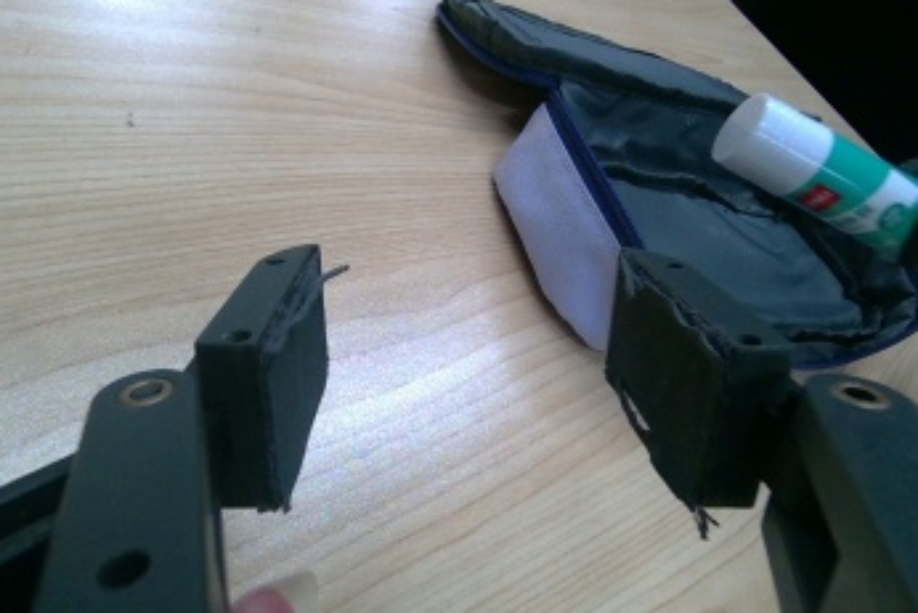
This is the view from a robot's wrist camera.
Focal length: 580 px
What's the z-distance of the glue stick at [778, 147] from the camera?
18 cm
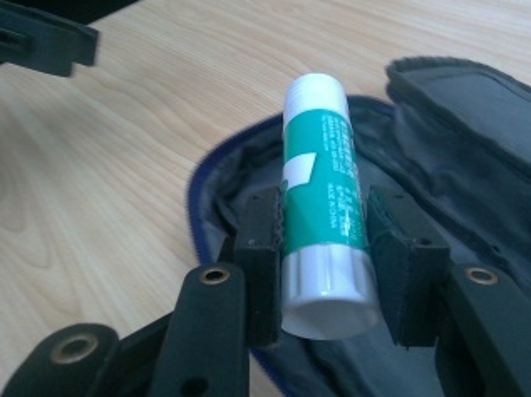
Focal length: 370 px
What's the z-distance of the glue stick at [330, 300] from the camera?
7 cm
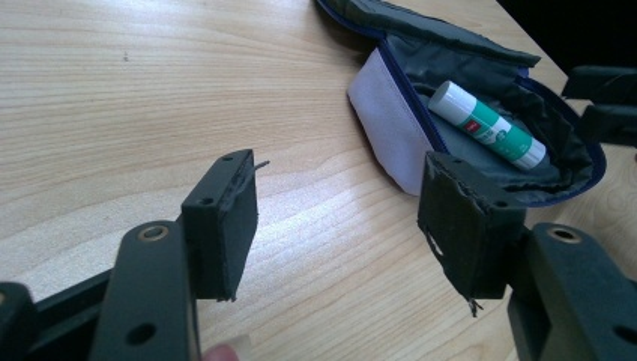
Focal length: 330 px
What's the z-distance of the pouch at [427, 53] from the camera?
26 cm
